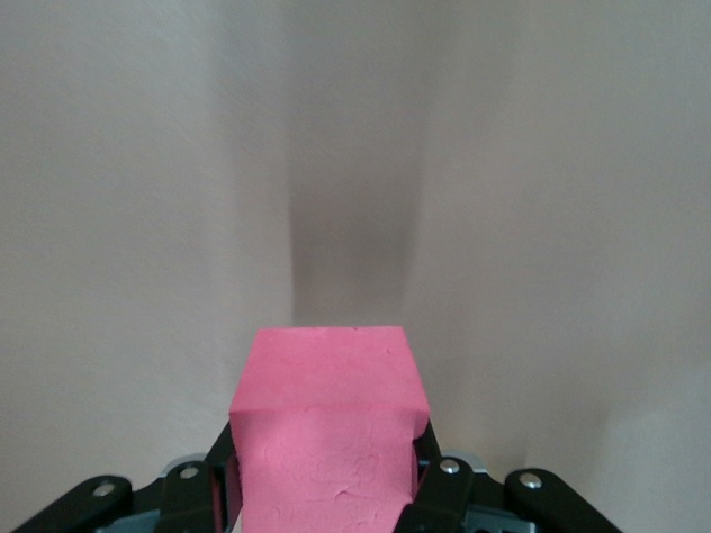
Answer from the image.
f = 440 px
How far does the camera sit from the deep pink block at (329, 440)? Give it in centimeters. 13.0 cm
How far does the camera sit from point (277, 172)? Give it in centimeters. 22.1 cm
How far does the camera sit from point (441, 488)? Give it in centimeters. 10.4 cm
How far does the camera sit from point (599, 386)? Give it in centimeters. 29.2 cm
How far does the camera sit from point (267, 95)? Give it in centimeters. 21.1 cm
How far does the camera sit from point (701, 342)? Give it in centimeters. 29.7 cm
